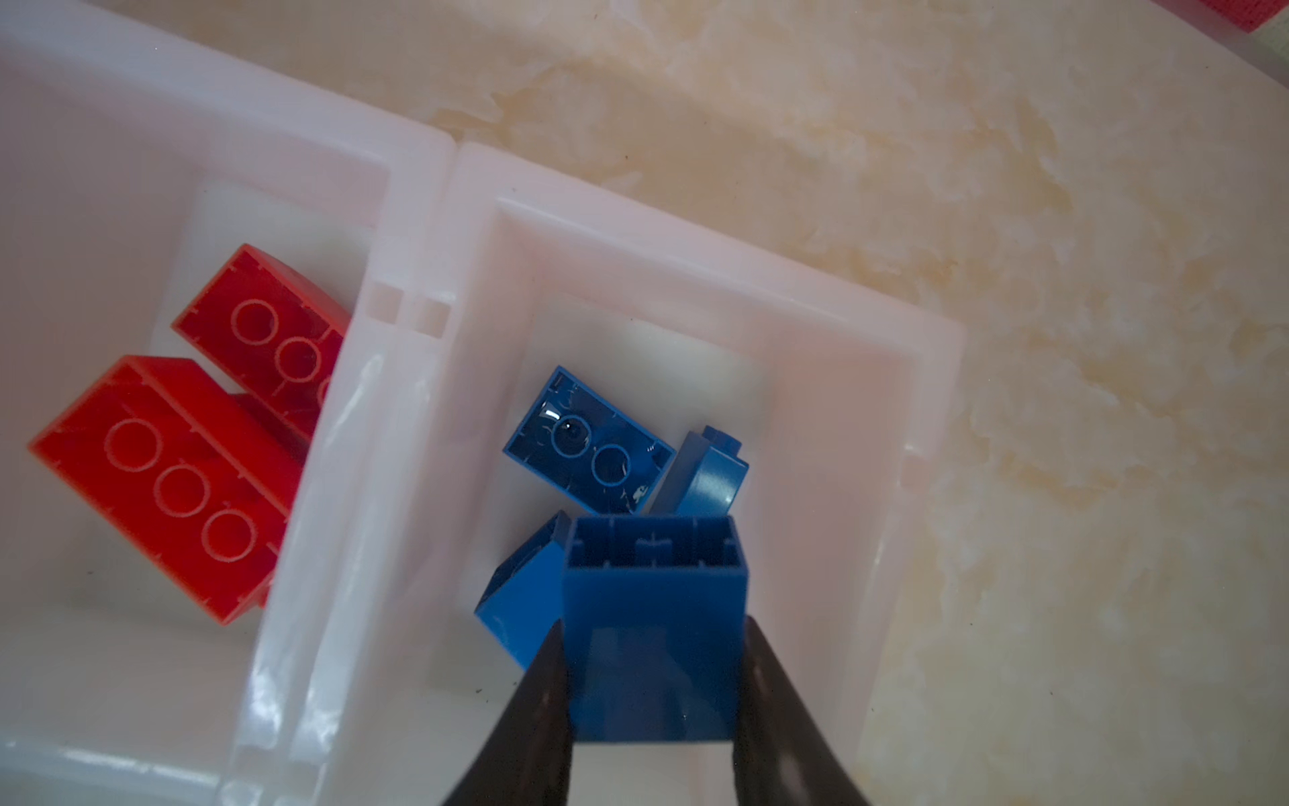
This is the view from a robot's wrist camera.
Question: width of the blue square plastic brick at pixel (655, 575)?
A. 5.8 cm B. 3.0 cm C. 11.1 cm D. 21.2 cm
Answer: B

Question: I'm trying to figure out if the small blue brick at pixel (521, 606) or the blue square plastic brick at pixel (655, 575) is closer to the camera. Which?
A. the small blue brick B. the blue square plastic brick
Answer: B

